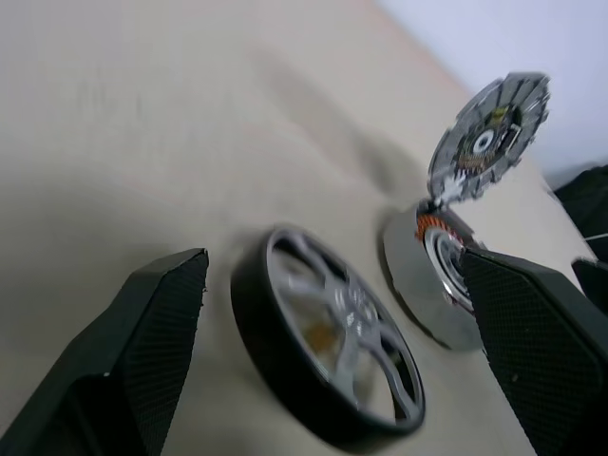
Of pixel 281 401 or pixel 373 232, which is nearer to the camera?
pixel 281 401

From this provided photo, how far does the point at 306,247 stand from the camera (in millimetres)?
146

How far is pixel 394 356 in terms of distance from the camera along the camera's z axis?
14.7 centimetres

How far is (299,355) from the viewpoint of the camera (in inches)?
3.91

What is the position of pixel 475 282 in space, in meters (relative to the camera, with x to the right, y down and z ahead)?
(0.044, 0.014, 0.096)

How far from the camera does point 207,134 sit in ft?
0.59

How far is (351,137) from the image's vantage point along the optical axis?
287mm

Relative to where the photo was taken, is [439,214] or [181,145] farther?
[439,214]

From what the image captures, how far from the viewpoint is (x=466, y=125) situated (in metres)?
0.22

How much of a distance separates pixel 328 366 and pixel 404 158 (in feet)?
0.84

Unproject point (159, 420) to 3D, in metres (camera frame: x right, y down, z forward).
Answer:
(-0.027, 0.036, 0.069)

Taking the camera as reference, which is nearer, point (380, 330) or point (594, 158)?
point (380, 330)

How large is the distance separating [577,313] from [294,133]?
0.20 m

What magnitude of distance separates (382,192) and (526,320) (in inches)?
8.03

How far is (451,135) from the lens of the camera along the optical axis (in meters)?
0.21

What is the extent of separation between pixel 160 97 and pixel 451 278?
179 millimetres

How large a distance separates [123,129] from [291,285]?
94 millimetres

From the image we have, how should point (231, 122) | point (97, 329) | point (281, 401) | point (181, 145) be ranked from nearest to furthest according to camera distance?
point (97, 329)
point (281, 401)
point (181, 145)
point (231, 122)

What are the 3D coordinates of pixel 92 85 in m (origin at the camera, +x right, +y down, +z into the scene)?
(-0.087, -0.059, 0.152)

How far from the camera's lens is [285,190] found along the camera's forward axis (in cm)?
19.7

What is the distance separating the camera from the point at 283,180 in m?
0.20

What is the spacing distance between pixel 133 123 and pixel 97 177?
37 millimetres

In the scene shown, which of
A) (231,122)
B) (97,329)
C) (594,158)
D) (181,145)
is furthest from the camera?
(594,158)
